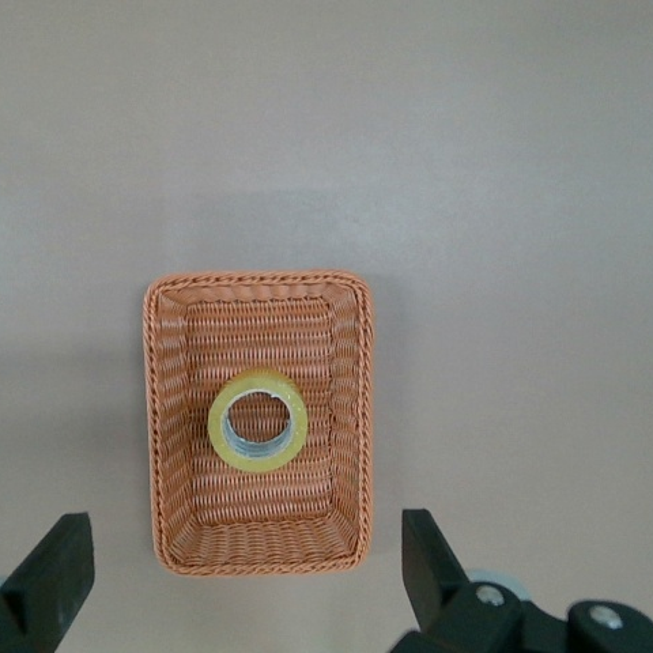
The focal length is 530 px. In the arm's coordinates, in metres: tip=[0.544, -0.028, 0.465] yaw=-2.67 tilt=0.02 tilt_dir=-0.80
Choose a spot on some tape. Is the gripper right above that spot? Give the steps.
Tape: pixel (244, 455)
Spot straight below the gripper: (272, 343)
Gap right in the image ≈ -0.032 m
Gap up in the image ≈ -0.125 m
Image right, in the arm's axes = (cos(yaw), sin(yaw)) = (cos(-2.67), sin(-2.67)) = (-0.891, -0.454)
Image up, in the arm's axes = (-sin(yaw), cos(yaw)) = (0.454, -0.891)
Move = gap right × image right + gap up × image up = -0.032 × (-0.891, -0.454) + (-0.125) × (0.454, -0.891) = (-0.028, 0.126) m
Goal = tip + move = (0.544, -0.028) + (-0.028, 0.126) = (0.516, 0.098) m
Length of the move = √((-0.028)² + 0.126²) = 0.129 m
Lined up (within 0.02 m)? 0.129 ≥ 0.02, so no
